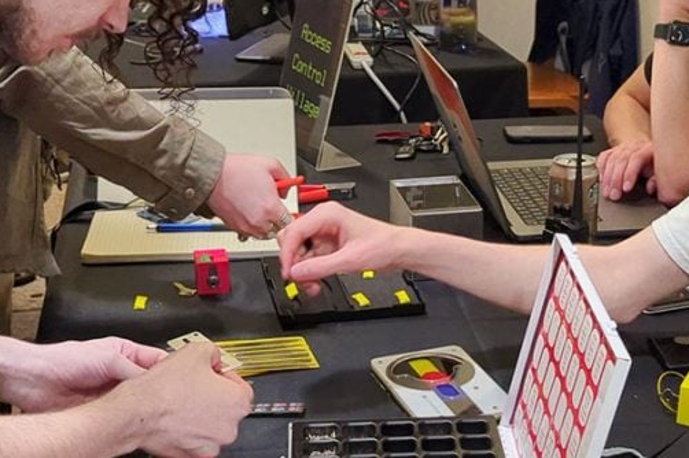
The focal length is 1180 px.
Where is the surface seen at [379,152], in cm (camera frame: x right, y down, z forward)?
(7, -14, 221)

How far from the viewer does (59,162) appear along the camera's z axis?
2327 mm

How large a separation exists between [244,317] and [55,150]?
2.23 feet

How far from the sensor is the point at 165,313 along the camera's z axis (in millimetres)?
1587

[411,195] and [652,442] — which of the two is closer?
[652,442]

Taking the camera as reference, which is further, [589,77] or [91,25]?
[589,77]

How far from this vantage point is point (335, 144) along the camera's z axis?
226 cm

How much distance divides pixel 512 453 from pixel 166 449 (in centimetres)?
33

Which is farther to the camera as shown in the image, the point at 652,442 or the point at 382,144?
the point at 382,144

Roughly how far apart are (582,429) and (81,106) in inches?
41.9

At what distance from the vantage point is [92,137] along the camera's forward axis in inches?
70.5

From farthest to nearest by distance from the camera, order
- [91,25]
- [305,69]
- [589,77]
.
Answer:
[589,77], [305,69], [91,25]

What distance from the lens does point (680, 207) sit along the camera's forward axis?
1.47 metres

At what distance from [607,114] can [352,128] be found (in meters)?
0.51

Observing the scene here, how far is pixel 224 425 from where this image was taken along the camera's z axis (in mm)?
1158

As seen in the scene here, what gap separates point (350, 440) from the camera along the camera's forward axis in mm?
1139

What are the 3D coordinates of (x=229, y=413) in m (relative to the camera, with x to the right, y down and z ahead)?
(-0.11, 0.18, 1.16)

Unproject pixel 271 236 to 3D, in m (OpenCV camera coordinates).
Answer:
(-0.11, 0.01, 1.75)

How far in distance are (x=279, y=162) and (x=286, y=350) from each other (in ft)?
1.61

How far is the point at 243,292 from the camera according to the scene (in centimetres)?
165

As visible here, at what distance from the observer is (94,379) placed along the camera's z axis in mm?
1293

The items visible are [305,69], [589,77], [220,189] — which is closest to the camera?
[220,189]

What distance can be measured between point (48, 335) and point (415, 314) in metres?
0.47
